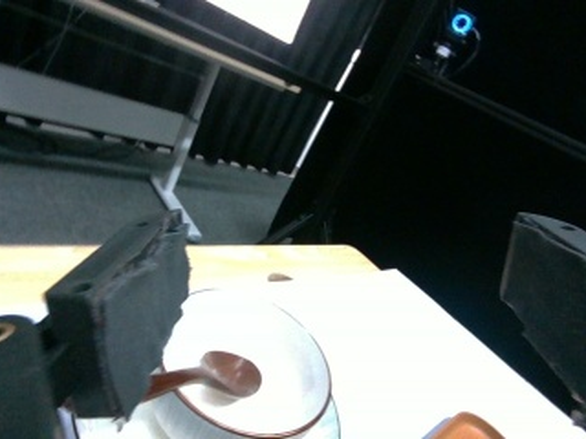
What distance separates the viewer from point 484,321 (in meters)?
1.194

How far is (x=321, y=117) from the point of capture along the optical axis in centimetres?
265.2

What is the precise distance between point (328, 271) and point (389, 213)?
0.927 meters

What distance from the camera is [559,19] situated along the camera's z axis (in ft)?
3.711

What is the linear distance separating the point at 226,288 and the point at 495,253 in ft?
3.337

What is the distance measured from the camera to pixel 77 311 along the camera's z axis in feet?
0.202

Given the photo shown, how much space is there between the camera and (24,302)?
317 mm

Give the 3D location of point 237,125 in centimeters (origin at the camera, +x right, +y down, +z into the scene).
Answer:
(-32.2, -54.8, 232.7)

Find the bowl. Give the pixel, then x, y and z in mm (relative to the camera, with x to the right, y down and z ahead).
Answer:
[306, 357], at (10, 97, 278)

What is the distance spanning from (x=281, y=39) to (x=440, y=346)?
58.23 inches

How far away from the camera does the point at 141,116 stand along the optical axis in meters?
1.631

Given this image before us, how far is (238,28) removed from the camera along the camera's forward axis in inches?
73.58

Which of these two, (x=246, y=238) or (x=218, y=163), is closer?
(x=246, y=238)

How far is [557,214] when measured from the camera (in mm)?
1080

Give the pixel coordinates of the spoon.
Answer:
[227,374]

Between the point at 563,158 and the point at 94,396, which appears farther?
the point at 563,158

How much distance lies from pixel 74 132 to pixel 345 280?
185.4cm

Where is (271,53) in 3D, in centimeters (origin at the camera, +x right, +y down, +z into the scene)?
(-11.3, -90.5, 217.2)

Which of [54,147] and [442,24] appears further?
[54,147]
